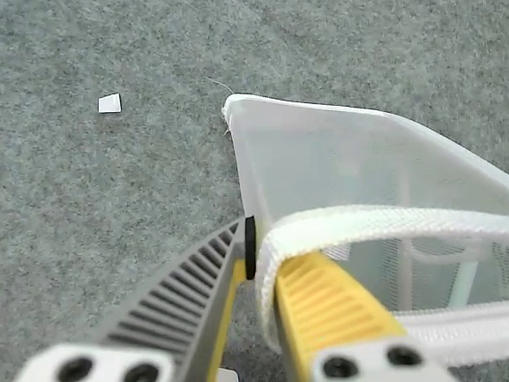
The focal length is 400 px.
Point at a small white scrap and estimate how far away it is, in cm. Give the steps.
Location: (109, 103)
Endpoints: (98, 104), (120, 102)
Apparent span = √((120 − 98)² + (104 − 102)²) = 22 px
Real span ≈ 1.5 cm
Distance = focal length × real span / apparent span = 400 × 1.5 / 22 = 27.3 cm
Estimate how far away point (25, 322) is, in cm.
26.3
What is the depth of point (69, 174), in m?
0.27
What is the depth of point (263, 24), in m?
0.29
